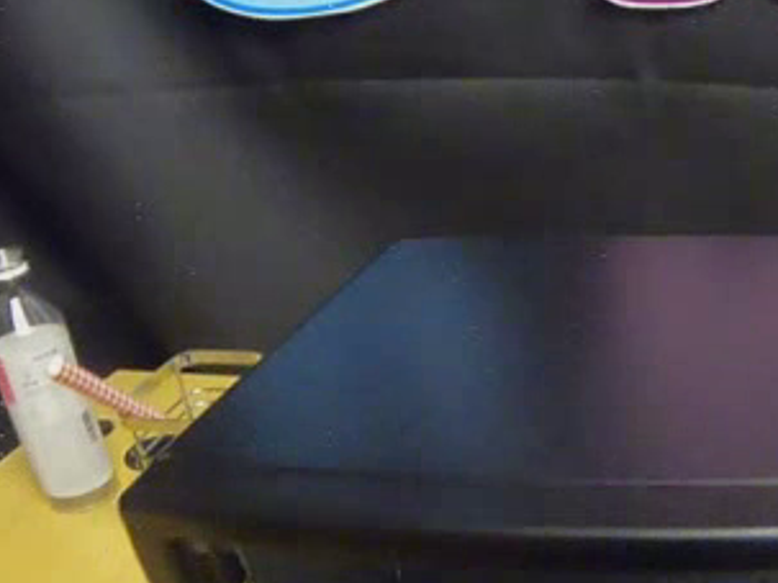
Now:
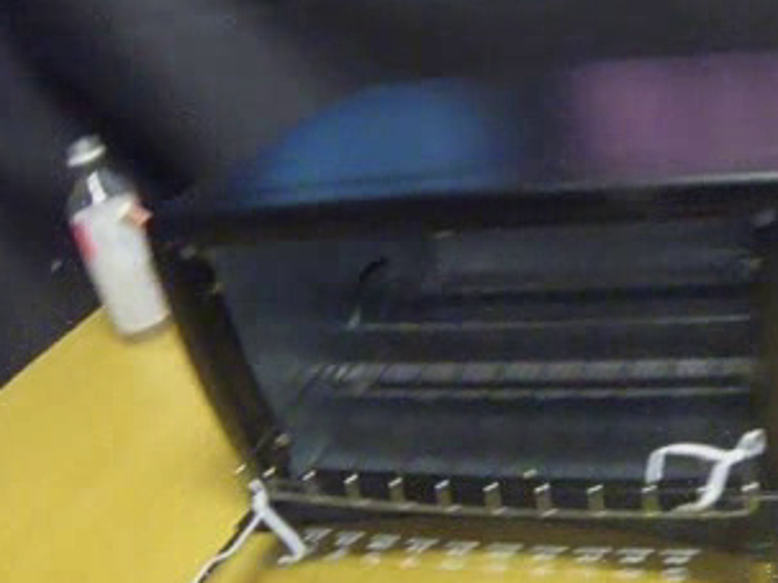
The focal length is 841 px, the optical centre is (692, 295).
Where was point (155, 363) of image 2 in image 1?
[92, 542]
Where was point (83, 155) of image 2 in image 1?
[5, 270]
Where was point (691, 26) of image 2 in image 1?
[746, 159]
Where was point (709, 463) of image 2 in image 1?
out of view
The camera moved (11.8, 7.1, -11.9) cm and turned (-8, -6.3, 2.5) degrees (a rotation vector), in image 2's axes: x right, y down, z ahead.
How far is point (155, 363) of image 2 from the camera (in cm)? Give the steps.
In image 1: (92, 542)
Lens distortion: too large to triangulate
Depth by eye: about 55.0 cm
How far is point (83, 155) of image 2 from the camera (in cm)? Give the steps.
In image 1: (5, 270)
Lens distortion: too large to triangulate
Depth by eye: about 53.5 cm
